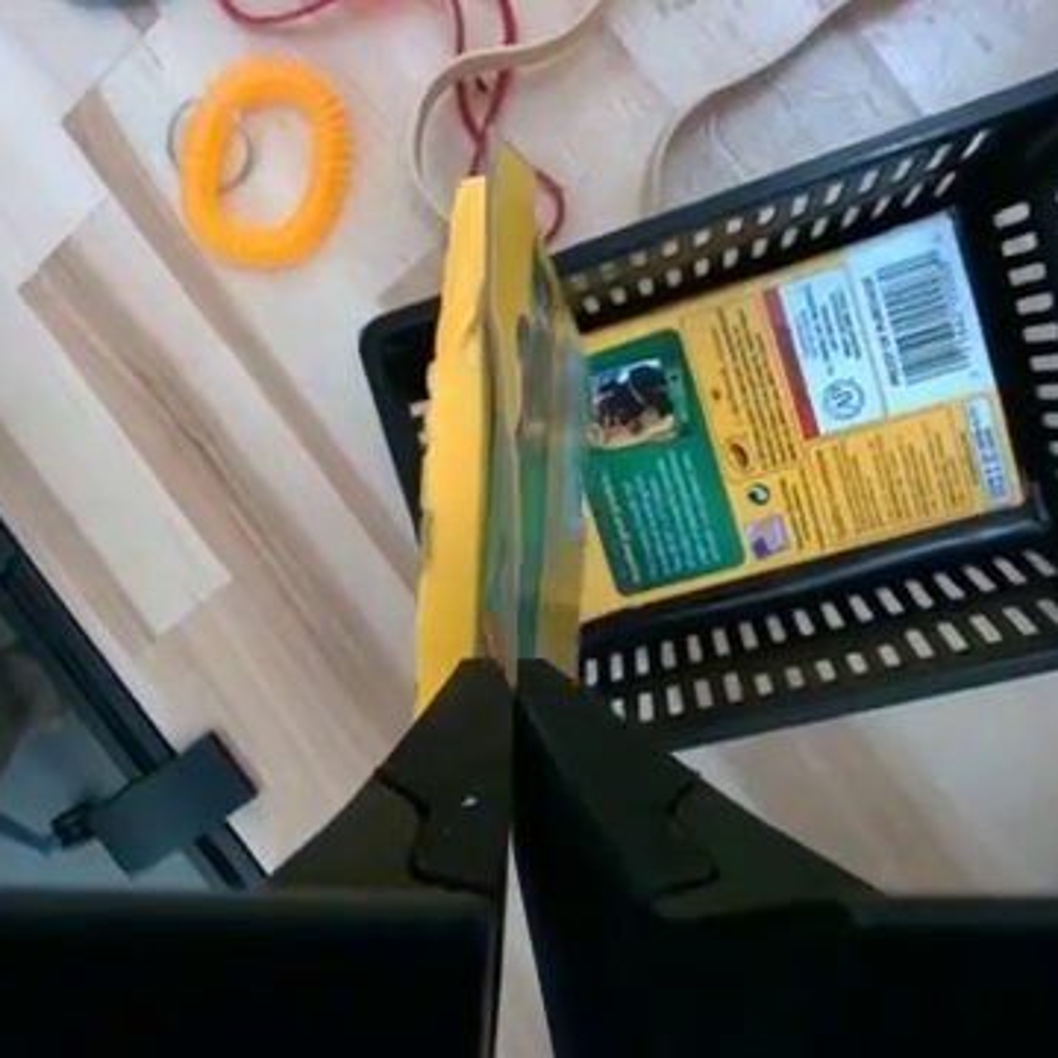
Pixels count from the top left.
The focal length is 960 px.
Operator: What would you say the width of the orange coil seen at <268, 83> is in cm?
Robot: I'd estimate 4.8 cm.
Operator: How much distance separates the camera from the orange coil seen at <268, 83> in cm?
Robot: Roughly 25.7 cm from the viewpoint.
